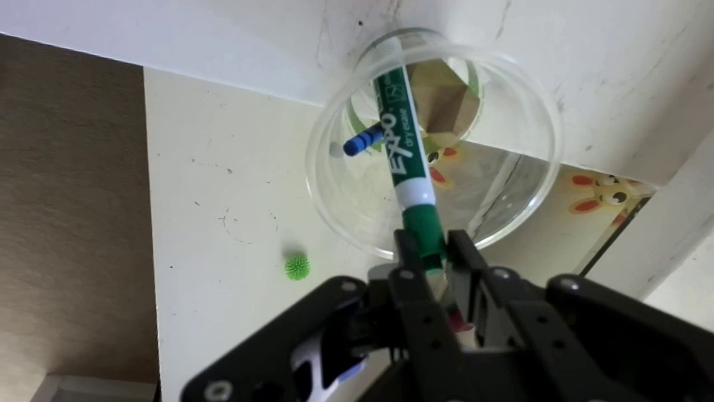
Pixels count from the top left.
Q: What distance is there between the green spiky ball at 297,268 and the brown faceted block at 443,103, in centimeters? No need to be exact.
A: 46 centimeters.
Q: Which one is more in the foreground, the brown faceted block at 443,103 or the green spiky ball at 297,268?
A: The brown faceted block.
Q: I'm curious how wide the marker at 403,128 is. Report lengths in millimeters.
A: 17 millimeters.
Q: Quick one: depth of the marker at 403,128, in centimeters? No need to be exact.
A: 19 centimeters.
